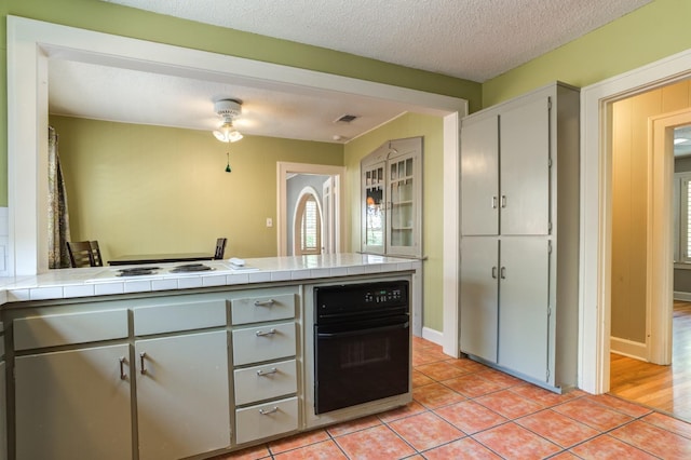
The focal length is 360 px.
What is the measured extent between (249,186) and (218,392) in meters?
3.54

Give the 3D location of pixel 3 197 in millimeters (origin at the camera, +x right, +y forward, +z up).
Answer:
(-1750, 1863, 169)

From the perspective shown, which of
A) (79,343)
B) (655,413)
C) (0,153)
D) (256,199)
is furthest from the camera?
(256,199)

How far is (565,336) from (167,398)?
249 centimetres

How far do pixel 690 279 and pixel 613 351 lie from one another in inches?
163

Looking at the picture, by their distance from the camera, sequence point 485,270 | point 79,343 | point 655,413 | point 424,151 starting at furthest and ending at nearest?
point 424,151
point 485,270
point 655,413
point 79,343

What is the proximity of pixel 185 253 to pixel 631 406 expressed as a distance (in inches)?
176

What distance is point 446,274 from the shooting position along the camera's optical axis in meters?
3.33

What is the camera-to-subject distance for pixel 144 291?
1624mm

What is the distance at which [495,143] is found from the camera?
2.82 meters

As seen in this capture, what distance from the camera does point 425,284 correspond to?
3.85m

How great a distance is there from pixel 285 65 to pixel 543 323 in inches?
98.8

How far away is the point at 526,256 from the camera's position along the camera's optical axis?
2613 mm

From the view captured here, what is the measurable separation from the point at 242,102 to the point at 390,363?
287 centimetres

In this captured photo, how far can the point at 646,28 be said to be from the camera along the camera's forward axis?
219 centimetres

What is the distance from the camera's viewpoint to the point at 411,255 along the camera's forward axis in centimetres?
398

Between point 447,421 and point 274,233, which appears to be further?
point 274,233

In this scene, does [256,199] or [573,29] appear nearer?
[573,29]

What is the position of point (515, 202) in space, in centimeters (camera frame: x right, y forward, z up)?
(125, 268, 20)

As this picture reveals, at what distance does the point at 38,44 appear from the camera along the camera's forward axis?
193 cm

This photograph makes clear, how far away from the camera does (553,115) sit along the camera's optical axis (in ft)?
7.91

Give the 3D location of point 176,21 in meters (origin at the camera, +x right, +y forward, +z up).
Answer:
(-1.03, 2.21, 1.27)

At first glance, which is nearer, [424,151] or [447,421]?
[447,421]
